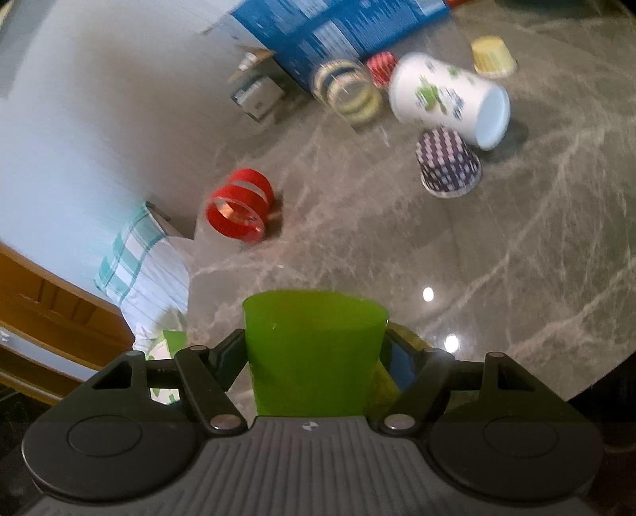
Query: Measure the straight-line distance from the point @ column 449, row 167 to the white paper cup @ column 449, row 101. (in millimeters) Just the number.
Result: 50
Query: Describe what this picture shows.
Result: A black gripper is at a bright green cup over a grey marbled surface, with a red cup, a white paper cup, small patterned cupcake liners and a blue box further away.
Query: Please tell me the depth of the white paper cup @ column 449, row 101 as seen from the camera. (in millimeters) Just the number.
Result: 173
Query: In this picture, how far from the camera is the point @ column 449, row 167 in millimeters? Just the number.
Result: 183
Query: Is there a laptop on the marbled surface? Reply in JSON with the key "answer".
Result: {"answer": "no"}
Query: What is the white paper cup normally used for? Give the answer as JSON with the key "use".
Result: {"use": "holding drinks"}
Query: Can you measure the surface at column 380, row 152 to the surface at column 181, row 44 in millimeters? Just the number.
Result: 606
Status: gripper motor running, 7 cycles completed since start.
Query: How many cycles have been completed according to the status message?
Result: 7 cycles
